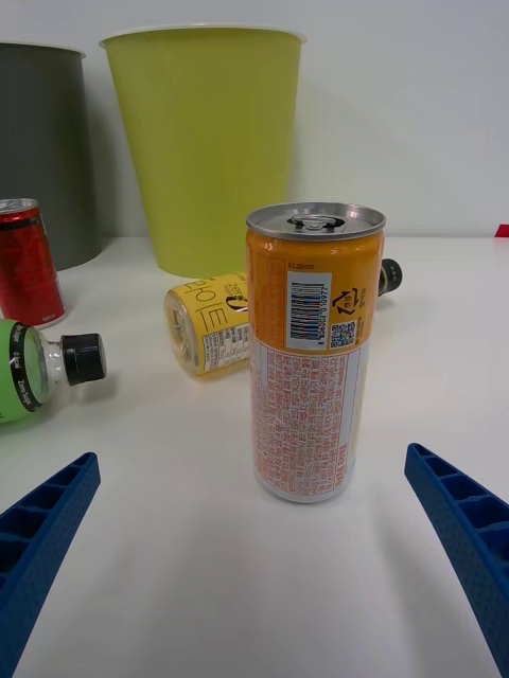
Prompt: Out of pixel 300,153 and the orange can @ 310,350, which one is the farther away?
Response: Pixel 300,153.

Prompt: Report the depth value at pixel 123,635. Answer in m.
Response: Roughly 0.155 m.

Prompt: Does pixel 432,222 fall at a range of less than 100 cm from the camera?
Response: Yep.

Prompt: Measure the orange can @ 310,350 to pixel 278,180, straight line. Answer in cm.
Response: Roughly 33.8 cm.

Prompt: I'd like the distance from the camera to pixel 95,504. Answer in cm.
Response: Roughly 20.6 cm.

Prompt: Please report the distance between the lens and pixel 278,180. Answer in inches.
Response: Roughly 17.5 in.

